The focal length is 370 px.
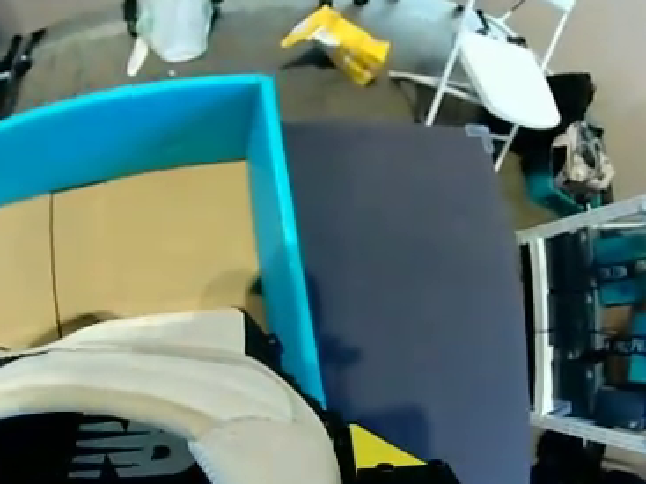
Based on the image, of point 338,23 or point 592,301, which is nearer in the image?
point 592,301

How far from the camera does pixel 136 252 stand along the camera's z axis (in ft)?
1.053

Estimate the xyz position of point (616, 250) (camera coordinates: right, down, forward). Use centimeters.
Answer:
(98.1, -0.9, 95.8)

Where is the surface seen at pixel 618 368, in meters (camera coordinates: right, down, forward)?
(0.997, 0.384, 0.896)

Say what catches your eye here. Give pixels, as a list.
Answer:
- shoebox (275, 229)
- shoe (92, 442)

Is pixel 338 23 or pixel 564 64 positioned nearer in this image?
pixel 338 23

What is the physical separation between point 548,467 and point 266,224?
162.1 cm

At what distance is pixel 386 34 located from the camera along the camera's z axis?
1.513 m

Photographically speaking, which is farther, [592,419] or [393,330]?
[592,419]

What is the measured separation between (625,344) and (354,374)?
1.108m

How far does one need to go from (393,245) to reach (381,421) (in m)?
0.190

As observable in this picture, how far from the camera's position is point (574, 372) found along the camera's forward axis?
3.500 feet

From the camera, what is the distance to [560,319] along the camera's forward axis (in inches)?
45.92

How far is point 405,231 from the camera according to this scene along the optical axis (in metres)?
0.407

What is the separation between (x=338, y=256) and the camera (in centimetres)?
38.2

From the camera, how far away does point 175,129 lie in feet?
0.900

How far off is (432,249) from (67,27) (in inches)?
66.40

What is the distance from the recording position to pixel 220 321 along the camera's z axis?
12.7cm
